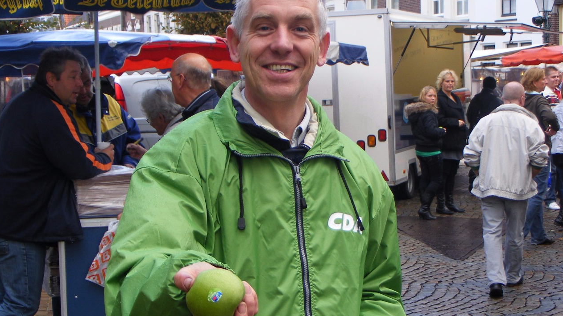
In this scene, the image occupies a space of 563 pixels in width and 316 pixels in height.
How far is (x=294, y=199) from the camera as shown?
162 cm

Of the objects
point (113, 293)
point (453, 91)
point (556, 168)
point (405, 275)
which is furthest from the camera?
point (453, 91)

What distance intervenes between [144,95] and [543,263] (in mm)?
4580

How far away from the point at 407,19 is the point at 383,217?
9555mm

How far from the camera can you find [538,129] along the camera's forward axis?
6111 millimetres

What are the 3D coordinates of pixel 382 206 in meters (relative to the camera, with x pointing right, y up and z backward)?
(0.27, -0.13, -1.82)

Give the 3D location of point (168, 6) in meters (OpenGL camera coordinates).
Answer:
(-0.65, 0.87, -3.95)

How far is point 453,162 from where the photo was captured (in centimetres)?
994

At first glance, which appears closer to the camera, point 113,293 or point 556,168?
point 113,293

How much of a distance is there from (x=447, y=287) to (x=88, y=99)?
379 cm

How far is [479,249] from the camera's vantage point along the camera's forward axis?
8.01m

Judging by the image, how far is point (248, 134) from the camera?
164cm

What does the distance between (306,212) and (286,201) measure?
2.2 inches

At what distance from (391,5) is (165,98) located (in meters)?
31.5

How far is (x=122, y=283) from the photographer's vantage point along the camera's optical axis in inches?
50.8

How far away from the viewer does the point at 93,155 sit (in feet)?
12.8

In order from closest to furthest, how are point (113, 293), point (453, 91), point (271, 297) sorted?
point (113, 293) < point (271, 297) < point (453, 91)

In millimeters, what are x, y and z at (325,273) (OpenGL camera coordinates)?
(104, -274, -1621)

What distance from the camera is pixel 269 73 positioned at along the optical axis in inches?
67.1

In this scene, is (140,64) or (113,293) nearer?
(113,293)

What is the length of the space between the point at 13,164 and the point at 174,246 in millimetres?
2647

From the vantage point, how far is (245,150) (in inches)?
63.2

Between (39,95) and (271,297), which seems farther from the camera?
(39,95)
